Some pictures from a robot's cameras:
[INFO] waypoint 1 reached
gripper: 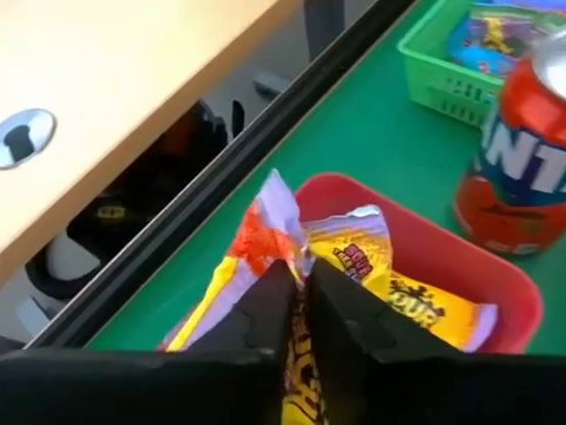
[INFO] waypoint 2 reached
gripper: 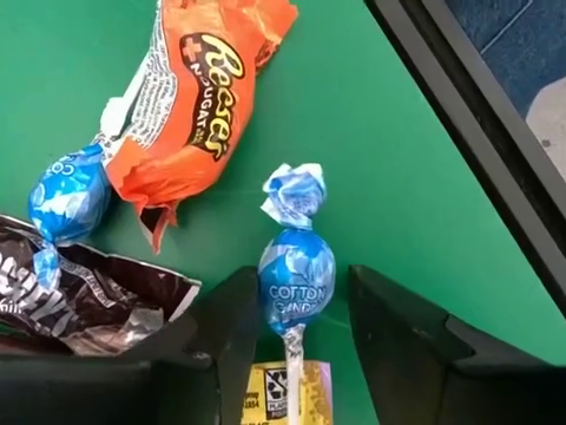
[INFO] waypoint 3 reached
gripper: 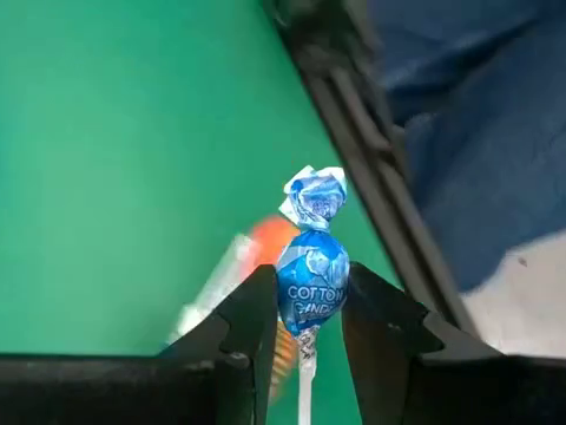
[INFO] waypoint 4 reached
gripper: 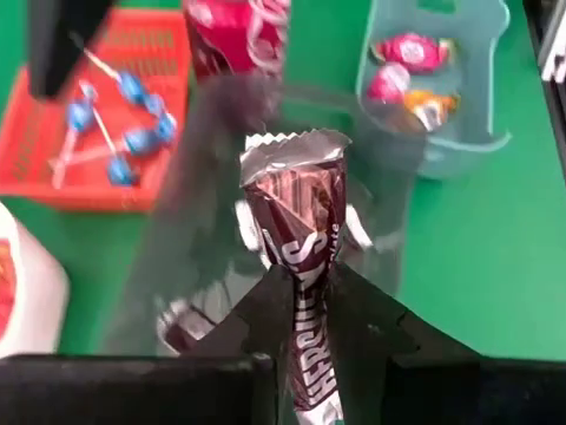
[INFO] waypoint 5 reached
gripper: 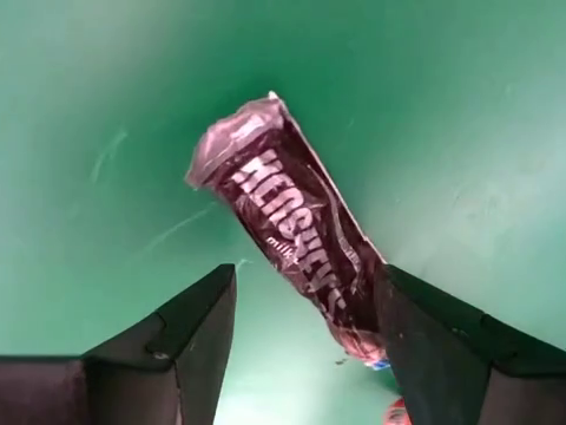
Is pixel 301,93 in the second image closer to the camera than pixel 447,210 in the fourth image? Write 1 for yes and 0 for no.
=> 1
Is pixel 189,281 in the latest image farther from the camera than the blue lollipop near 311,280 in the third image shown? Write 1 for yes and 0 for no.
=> 1
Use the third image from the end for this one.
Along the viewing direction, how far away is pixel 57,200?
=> 0.153 m.
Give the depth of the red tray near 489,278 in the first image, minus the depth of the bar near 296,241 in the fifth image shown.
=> 0.087 m.
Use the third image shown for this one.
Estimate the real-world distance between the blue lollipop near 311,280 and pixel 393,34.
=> 0.355 m.
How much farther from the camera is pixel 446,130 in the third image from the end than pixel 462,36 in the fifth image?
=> 0.258 m.
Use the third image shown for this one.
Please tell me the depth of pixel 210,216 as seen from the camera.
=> 0.159 m.
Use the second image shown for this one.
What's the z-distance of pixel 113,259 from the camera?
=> 0.100 m.
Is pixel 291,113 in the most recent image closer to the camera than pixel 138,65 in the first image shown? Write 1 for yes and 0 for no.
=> 1
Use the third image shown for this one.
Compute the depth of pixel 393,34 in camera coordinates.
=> 0.377 m.
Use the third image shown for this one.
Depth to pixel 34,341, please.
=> 0.138 m.
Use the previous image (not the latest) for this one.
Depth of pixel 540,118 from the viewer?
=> 0.344 m.
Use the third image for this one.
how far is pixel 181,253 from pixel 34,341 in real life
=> 0.064 m.
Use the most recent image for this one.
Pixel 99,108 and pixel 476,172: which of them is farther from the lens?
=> Pixel 476,172.
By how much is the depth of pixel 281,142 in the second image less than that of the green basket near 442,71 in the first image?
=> 0.156 m.
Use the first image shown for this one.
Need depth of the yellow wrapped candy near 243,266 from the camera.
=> 0.111 m.
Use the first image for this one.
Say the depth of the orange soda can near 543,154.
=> 0.168 m.
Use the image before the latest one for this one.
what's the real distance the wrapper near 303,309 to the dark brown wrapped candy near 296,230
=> 0.021 m.
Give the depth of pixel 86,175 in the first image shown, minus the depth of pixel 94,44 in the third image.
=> 0.136 m.
